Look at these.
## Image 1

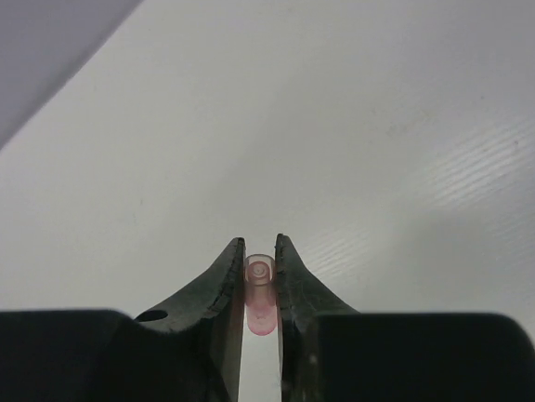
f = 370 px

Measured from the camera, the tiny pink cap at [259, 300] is 13.9 cm away.
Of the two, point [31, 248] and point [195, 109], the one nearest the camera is point [195, 109].
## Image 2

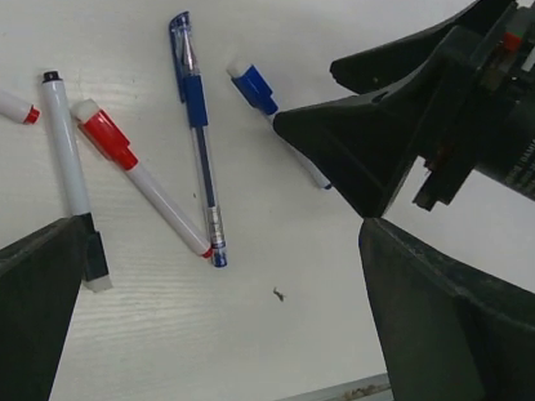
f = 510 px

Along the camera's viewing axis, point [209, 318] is 30.4 cm out.
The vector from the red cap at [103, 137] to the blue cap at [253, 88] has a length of 9.8 cm.
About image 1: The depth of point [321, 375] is 3.4 cm.
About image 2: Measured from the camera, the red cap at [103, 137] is 24.7 cm away.
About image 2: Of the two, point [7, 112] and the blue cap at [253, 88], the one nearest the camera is point [7, 112].
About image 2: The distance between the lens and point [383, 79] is 29.7 cm.
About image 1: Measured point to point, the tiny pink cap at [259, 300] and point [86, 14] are 40.5 cm apart.
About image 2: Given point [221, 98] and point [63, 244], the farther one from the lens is point [221, 98].
